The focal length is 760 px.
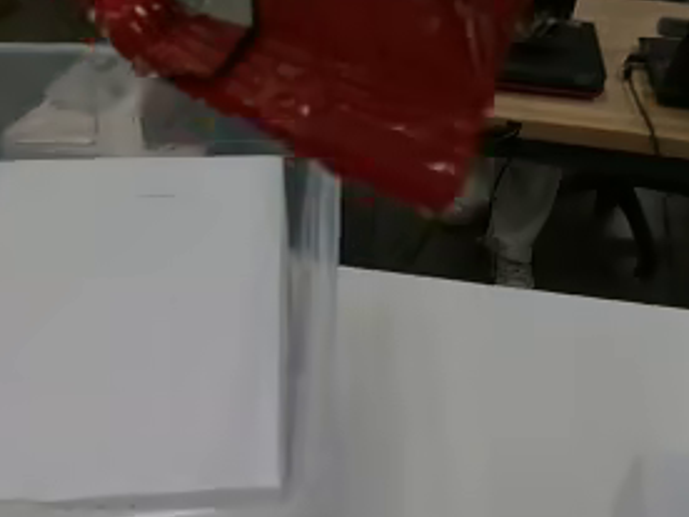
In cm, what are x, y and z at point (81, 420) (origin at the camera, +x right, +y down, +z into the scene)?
(-12.4, 7.7, 36.0)

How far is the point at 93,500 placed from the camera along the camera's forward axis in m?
0.332

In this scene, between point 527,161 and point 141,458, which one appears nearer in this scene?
point 141,458

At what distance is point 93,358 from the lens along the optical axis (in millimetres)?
389

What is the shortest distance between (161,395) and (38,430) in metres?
0.057

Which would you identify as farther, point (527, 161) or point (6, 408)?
point (527, 161)

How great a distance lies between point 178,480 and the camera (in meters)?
0.339

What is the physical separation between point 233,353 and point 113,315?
72 mm

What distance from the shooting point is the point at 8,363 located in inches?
15.11

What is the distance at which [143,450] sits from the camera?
1.146 ft

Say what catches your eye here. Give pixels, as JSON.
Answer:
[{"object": "red shiny packet", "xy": [348, 58]}]

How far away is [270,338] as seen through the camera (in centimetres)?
40.5

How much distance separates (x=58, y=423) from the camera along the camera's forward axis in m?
0.358

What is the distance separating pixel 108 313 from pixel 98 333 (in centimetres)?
1.5

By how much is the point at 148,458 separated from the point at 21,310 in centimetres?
12.5

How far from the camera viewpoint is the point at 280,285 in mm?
439

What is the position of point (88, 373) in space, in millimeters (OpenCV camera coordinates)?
(-128, 58, 381)
